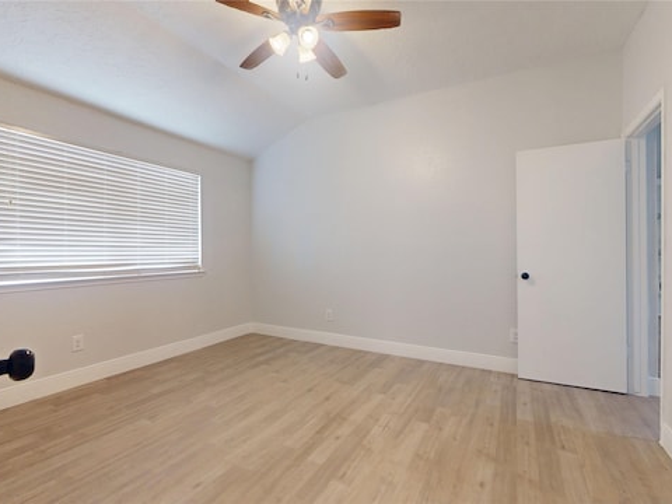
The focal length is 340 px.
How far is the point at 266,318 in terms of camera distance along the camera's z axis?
4172 millimetres

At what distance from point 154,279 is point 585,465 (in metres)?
3.39

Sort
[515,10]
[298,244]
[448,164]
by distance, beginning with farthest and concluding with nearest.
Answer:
[298,244] > [448,164] > [515,10]

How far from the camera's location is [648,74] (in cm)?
207

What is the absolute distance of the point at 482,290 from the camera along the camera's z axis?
2987 millimetres

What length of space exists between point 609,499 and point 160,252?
11.7ft

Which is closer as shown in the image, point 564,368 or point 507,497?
point 507,497

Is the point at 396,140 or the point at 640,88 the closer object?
the point at 640,88

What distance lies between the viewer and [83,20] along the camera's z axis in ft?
6.67

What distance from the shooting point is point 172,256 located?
3.43 metres

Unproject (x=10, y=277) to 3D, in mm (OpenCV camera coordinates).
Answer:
(-2186, 174, 2316)

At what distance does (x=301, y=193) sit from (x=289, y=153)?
0.51 m

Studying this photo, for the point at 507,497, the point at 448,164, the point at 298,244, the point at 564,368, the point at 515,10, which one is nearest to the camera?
the point at 507,497

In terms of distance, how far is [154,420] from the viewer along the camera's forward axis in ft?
6.95

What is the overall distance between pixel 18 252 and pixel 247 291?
86.8 inches

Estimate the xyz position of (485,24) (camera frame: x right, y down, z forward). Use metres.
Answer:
(1.01, -1.54, 2.31)

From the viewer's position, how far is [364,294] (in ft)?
11.7

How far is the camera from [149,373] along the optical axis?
2887mm

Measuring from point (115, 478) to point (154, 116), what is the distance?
2648 mm

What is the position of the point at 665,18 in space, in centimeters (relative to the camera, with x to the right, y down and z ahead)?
(179, -127, 184)

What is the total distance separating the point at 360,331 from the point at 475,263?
134 cm

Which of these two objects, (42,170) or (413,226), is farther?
(413,226)

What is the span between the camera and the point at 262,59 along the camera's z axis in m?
2.27
